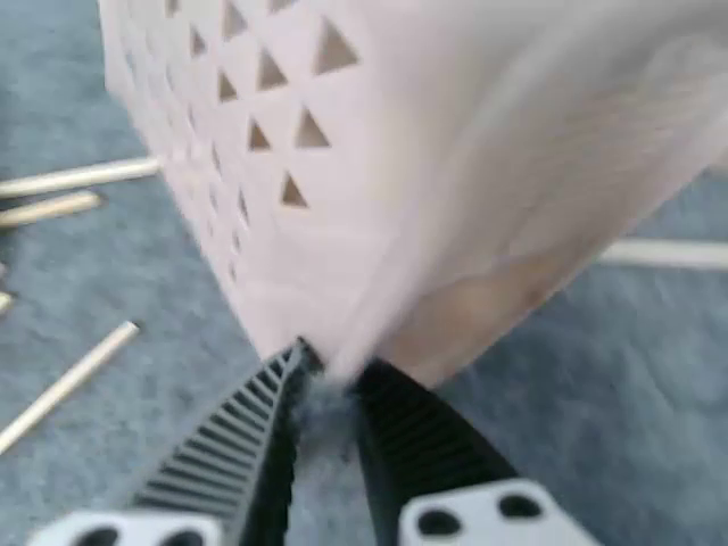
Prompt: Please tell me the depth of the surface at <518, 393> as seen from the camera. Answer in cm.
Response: 18.1 centimetres.

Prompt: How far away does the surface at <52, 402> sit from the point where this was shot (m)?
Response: 0.187 metres.

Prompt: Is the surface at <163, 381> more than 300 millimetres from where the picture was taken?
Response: No.

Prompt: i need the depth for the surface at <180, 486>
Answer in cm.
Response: 8.1 centimetres.

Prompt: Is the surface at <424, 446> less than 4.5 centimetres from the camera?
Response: No.

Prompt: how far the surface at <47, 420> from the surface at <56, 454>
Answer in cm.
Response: 1.2 centimetres.

